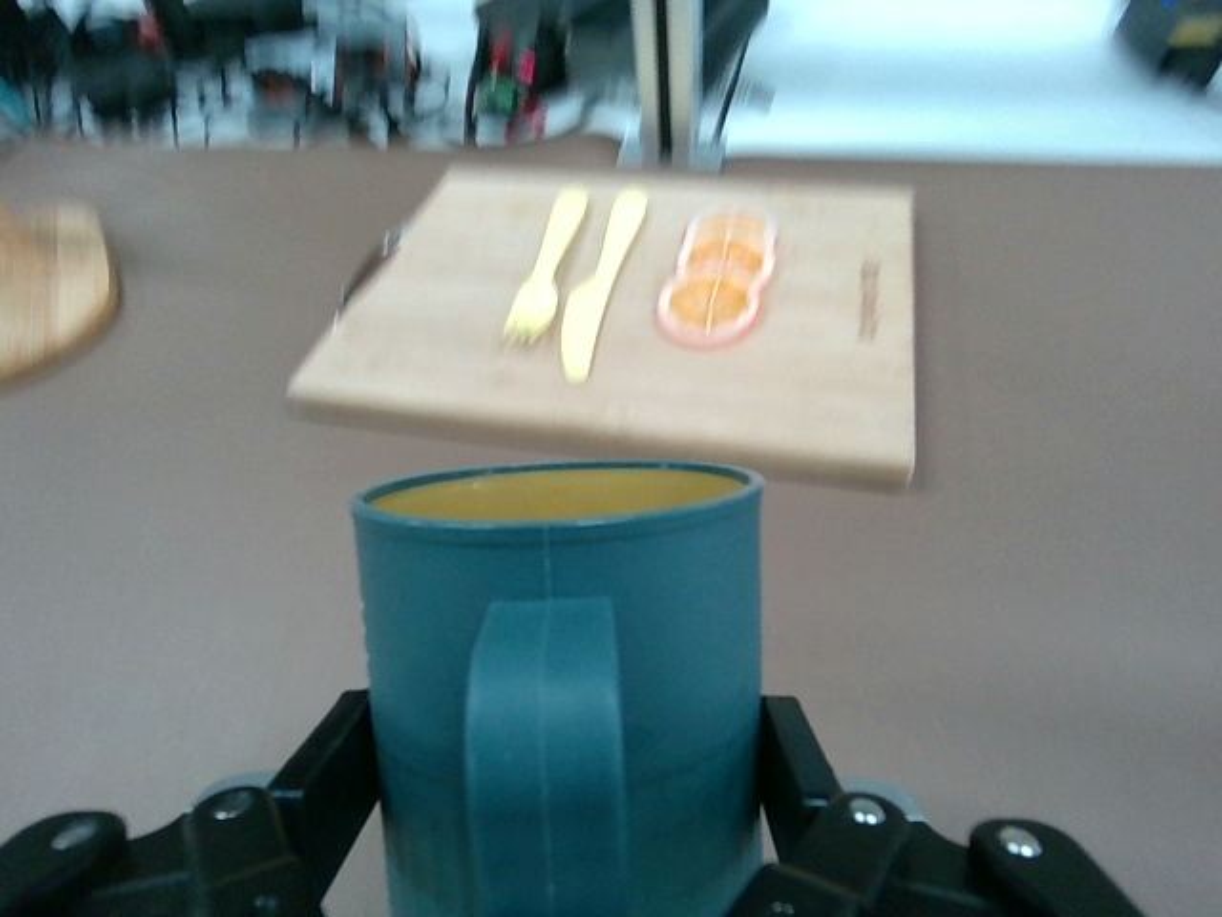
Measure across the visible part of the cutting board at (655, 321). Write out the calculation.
Physical span ~ 32.5 cm
Edge pixels: (351, 303), (912, 338)
Apparent span = sqrt((912 - 351)**2 + (338 - 303)**2) = 562 px
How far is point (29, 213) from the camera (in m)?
0.611
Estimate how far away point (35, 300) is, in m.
0.502
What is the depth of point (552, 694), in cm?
9.5
